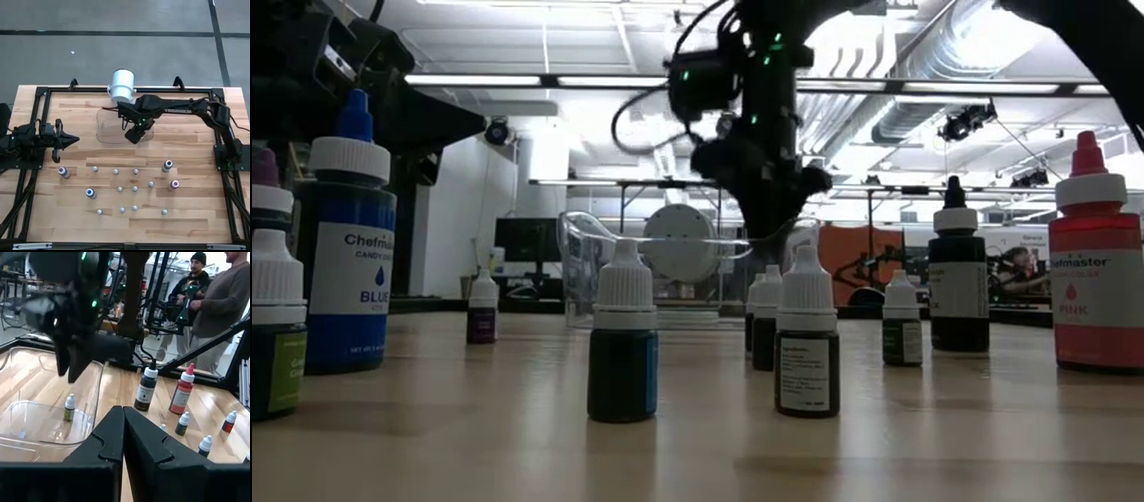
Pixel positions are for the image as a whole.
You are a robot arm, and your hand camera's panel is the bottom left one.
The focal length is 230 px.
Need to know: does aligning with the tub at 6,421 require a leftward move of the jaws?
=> Yes.
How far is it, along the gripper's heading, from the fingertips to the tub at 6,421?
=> 24.0 cm.
